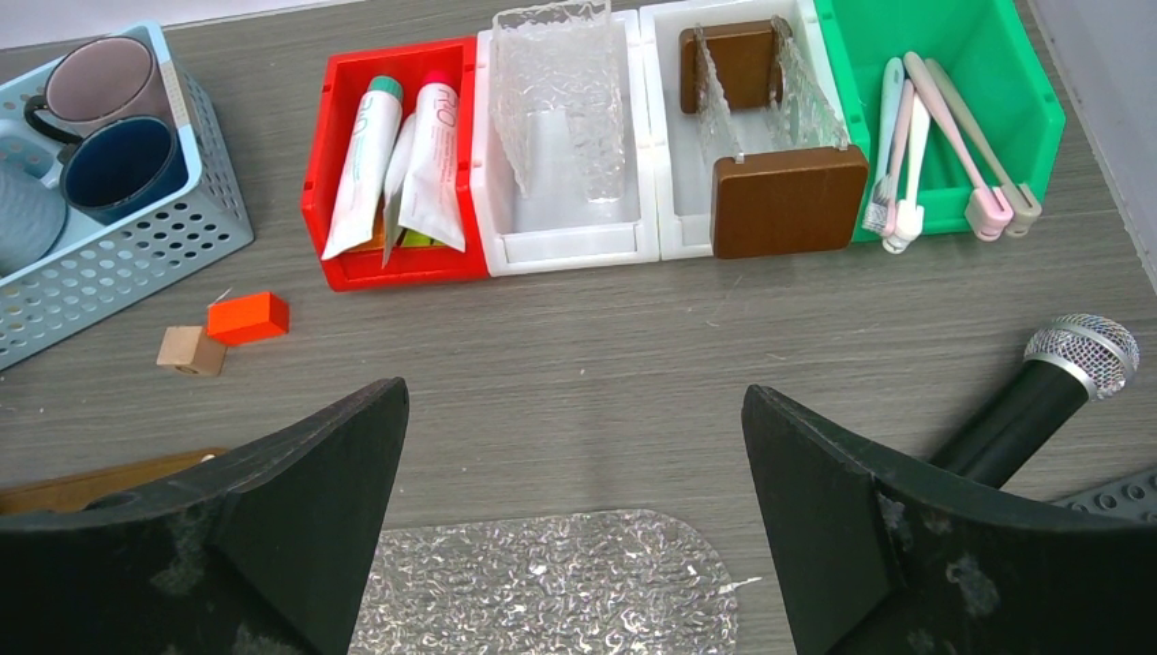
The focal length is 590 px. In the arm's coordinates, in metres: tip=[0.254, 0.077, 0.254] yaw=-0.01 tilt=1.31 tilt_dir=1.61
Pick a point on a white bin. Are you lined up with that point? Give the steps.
White bin: at (566, 251)
Where the gripper would land if it went straight down: (642, 513)
Error right in the picture: about -0.042 m
Error up in the picture: about 0.169 m
Picture right, in the arm's axes = (cos(yaw), sin(yaw)) = (cos(-0.01), sin(-0.01)) = (1.000, -0.010)
Picture up, in the arm's axes = (-sin(yaw), cos(yaw)) = (0.010, 1.000)
Move = error right * picture right + error up * picture up = -0.042 * (1.000, -0.010) + 0.169 * (0.010, 1.000) = (-0.040, 0.169) m
Goal = tip + move = (0.254, 0.077) + (-0.040, 0.169) = (0.214, 0.246) m
Length of the move = sqrt((-0.040)^2 + 0.169^2) = 0.174 m
Lined up (within 0.02 m)? 0.174 >= 0.02, so no
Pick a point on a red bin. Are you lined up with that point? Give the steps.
Red bin: at (334, 164)
Where the gripper would land if it went straight down: (642, 513)
Error right in the picture: about -0.208 m
Error up in the picture: about 0.238 m
Picture right, in the arm's axes = (cos(yaw), sin(yaw)) = (cos(-0.01), sin(-0.01)) = (1.000, -0.010)
Picture up, in the arm's axes = (-sin(yaw), cos(yaw)) = (0.010, 1.000)
Move = error right * picture right + error up * picture up = -0.208 * (1.000, -0.010) + 0.238 * (0.010, 1.000) = (-0.206, 0.240) m
Goal = tip + move = (0.254, 0.077) + (-0.206, 0.240) = (0.048, 0.317) m
Length of the move = sqrt((-0.206)^2 + 0.240^2) = 0.316 m
Lined up (within 0.02 m)? 0.316 >= 0.02, so no
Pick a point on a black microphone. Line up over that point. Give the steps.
Black microphone: at (1051, 384)
Where the gripper would land if it went straight down: (642, 513)
Error right in the picture: about 0.235 m
Error up in the picture: about 0.060 m
Picture right, in the arm's axes = (cos(yaw), sin(yaw)) = (cos(-0.01), sin(-0.01)) = (1.000, -0.010)
Picture up, in the arm's axes = (-sin(yaw), cos(yaw)) = (0.010, 1.000)
Move = error right * picture right + error up * picture up = 0.235 * (1.000, -0.010) + 0.060 * (0.010, 1.000) = (0.236, 0.058) m
Goal = tip + move = (0.254, 0.077) + (0.236, 0.058) = (0.490, 0.135) m
Length of the move = sqrt(0.236^2 + 0.058^2) = 0.243 m
Already lined up (within 0.02 m)? 0.243 >= 0.02, so no
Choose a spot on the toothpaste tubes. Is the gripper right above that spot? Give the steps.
Toothpaste tubes: at (435, 164)
Where the gripper would land if it went straight down: (642, 513)
Error right in the picture: about -0.127 m
Error up in the picture: about 0.224 m
Picture right, in the arm's axes = (cos(yaw), sin(yaw)) = (cos(-0.01), sin(-0.01)) = (1.000, -0.010)
Picture up, in the arm's axes = (-sin(yaw), cos(yaw)) = (0.010, 1.000)
Move = error right * picture right + error up * picture up = -0.127 * (1.000, -0.010) + 0.224 * (0.010, 1.000) = (-0.125, 0.225) m
Goal = tip + move = (0.254, 0.077) + (-0.125, 0.225) = (0.129, 0.302) m
Length of the move = sqrt((-0.125)^2 + 0.225^2) = 0.257 m
Lined up (within 0.02 m)? 0.257 >= 0.02, so no
